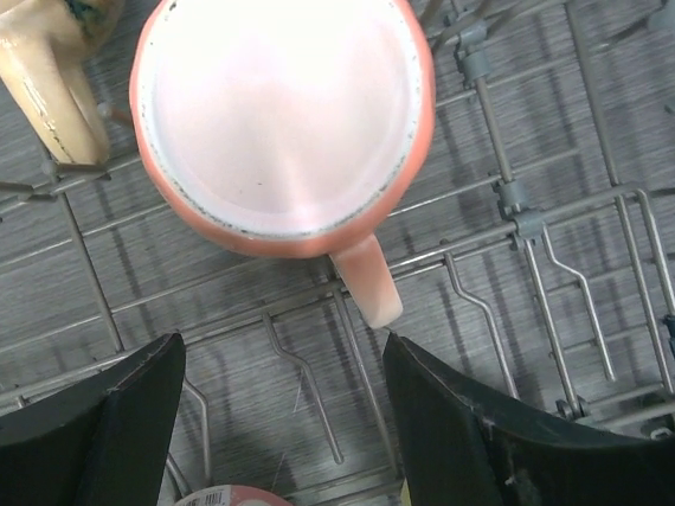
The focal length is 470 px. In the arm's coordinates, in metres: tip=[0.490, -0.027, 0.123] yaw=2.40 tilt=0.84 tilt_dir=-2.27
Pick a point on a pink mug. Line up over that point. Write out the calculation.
Pink mug: at (284, 113)
Where the gripper would land: (296, 315)
Gap right in the image ≈ 0.003 m
Gap up in the image ≈ 0.062 m
Image right, in the arm's axes = (cos(yaw), sin(yaw)) = (cos(2.40), sin(2.40)) = (-0.737, 0.675)
Image up, in the arm's axes = (-sin(yaw), cos(yaw)) = (-0.675, -0.737)
Move = gap right · image right + gap up · image up = 0.003 · (-0.737, 0.675) + 0.062 · (-0.675, -0.737) = (-0.044, -0.044) m
New position = tip + move = (0.490, -0.027) + (-0.044, -0.044) = (0.446, -0.071) m
Length of the move = √((-0.044)² + (-0.044)²) = 0.062 m
Lined up to begin with (within 0.02 m)? 0.062 ≥ 0.02, so no
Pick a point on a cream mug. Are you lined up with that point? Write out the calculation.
Cream mug: at (31, 44)
Where the gripper would land: (296, 315)
Gap right in the image ≈ -0.079 m
Gap up in the image ≈ 0.095 m
Image right, in the arm's axes = (cos(yaw), sin(yaw)) = (cos(2.40), sin(2.40)) = (-0.737, 0.675)
Image up, in the arm's axes = (-sin(yaw), cos(yaw)) = (-0.675, -0.737)
Move = gap right · image right + gap up · image up = -0.079 · (-0.737, 0.675) + 0.095 · (-0.675, -0.737) = (-0.006, -0.123) m
New position = tip + move = (0.490, -0.027) + (-0.006, -0.123) = (0.484, -0.150) m
Length of the move = √((-0.006)² + (-0.123)²) = 0.123 m
Lined up (within 0.02 m)? 0.123 ≥ 0.02, so no
